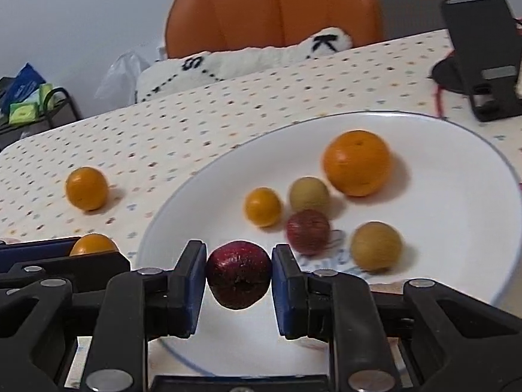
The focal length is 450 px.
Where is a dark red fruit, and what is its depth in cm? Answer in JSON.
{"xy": [240, 267], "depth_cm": 12.5}
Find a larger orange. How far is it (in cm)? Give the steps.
Pixel: (356, 162)
Opposite edges: (334, 187), (381, 139)
Size in pixels = √((381 - 334)² + (187 - 139)²) = 67 px
True size ≈ 4.0 cm
Depth = focal length · true size / size in pixels = 450 · 4.0 / 67 = 26.9 cm
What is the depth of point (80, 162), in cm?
48.7
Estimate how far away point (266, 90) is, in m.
0.50
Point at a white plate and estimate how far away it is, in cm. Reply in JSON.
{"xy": [453, 197], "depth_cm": 23.0}
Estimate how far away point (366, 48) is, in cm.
51.0
